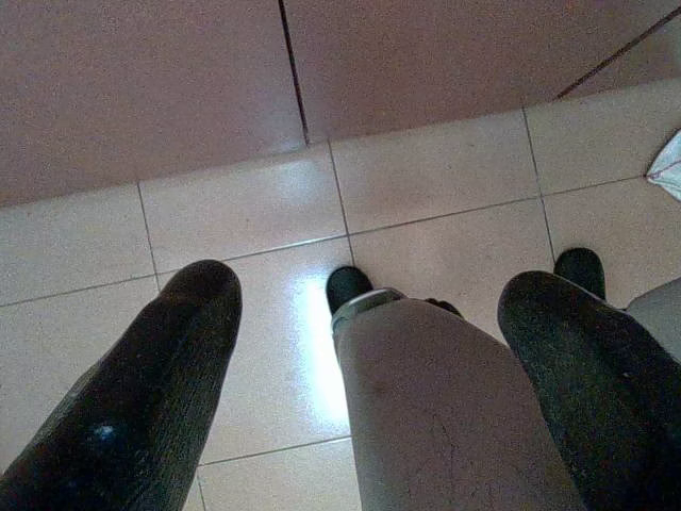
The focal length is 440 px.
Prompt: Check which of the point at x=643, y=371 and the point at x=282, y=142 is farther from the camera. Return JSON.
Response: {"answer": "point at x=282, y=142"}

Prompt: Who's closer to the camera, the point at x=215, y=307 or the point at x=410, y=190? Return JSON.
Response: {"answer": "point at x=215, y=307"}

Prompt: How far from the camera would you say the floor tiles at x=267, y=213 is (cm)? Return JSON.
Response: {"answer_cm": 61}

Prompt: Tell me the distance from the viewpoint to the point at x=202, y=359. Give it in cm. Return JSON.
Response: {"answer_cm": 8}

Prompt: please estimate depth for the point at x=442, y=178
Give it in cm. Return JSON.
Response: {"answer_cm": 61}

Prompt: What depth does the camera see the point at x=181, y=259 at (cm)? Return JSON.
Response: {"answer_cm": 61}

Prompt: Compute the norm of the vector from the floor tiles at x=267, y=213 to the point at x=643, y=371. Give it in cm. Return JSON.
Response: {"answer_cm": 57}

